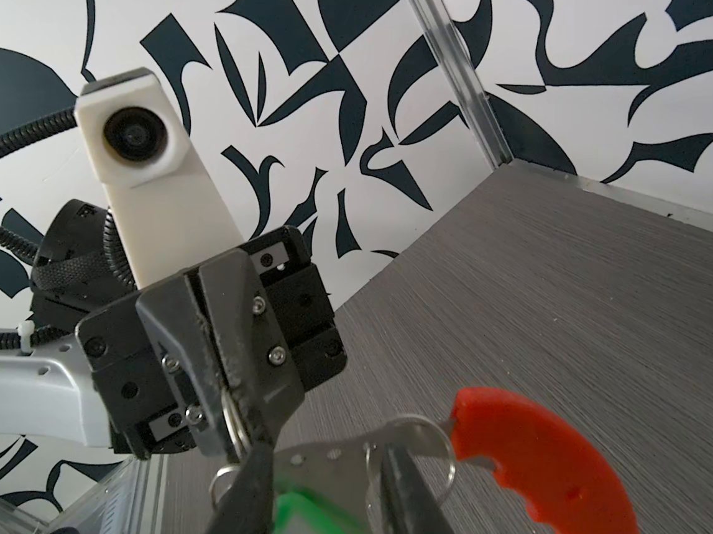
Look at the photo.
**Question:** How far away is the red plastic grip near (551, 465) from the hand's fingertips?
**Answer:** 0.058 meters

